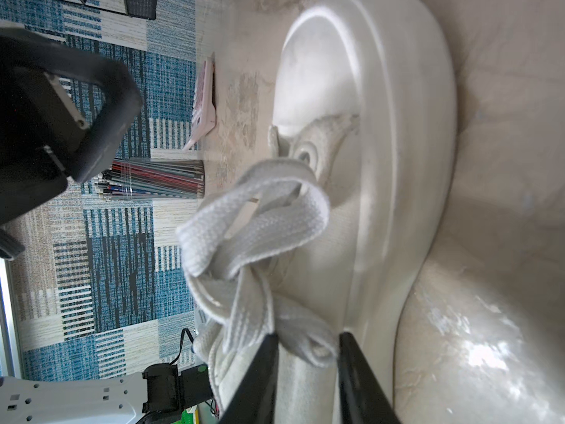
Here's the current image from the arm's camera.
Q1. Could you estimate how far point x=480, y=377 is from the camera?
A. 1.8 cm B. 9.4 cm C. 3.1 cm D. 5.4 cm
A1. B

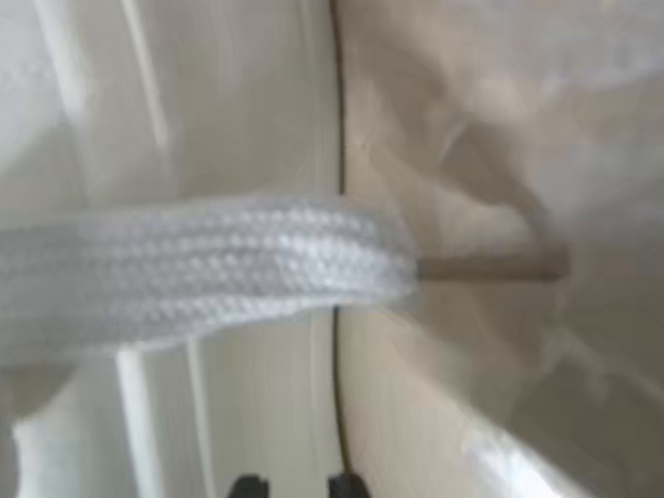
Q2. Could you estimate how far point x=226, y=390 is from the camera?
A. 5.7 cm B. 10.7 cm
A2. B

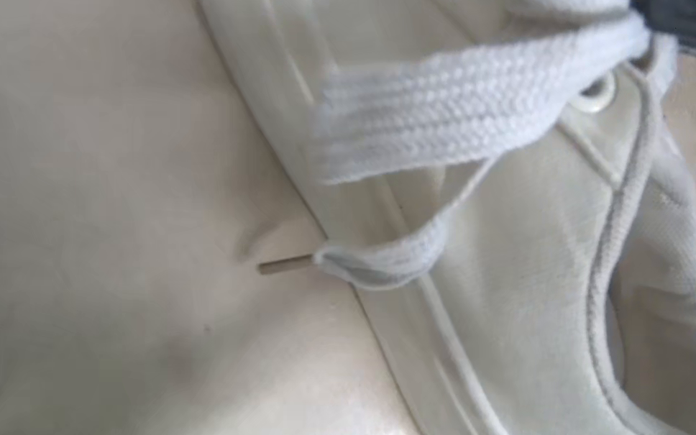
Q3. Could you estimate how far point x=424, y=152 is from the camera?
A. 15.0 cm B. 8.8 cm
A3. B

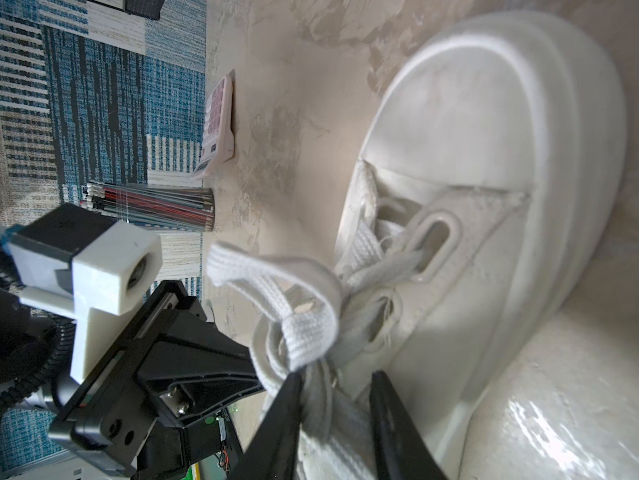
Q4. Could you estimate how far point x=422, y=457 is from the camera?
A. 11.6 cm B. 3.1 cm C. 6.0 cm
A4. C

